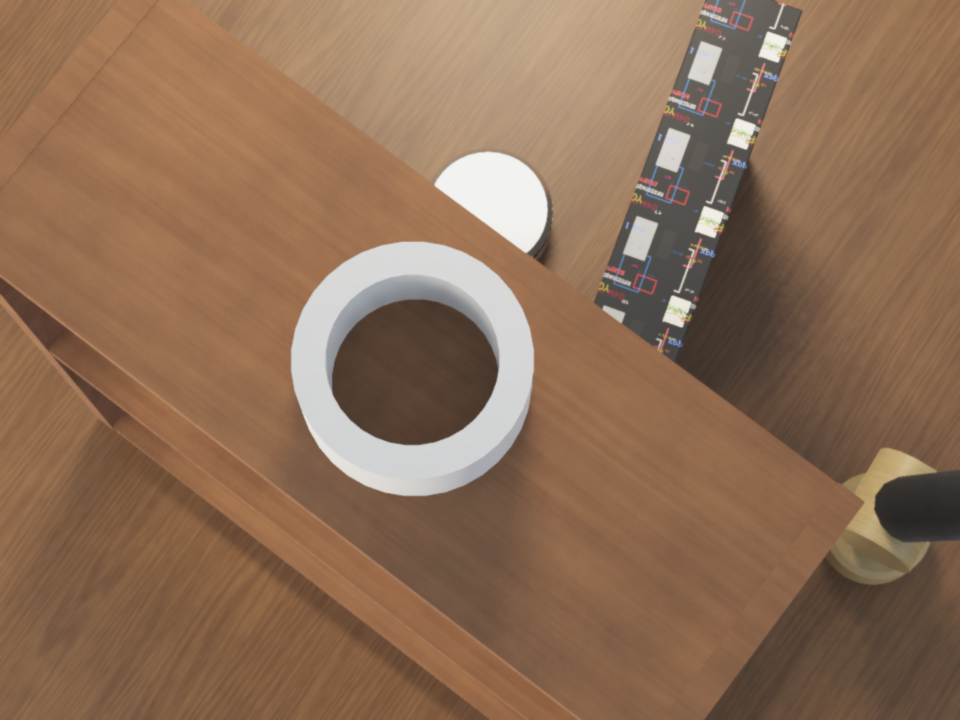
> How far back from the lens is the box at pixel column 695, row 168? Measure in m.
1.36 metres
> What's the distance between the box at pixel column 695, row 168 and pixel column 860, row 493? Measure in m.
0.26 metres
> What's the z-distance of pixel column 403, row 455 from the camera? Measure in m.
1.07 metres
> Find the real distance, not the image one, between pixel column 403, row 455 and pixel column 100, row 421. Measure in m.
0.60 metres
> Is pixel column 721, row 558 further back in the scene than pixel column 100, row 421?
no
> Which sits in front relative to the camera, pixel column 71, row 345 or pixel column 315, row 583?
pixel column 71, row 345
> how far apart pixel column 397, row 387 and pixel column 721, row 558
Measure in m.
0.16 metres
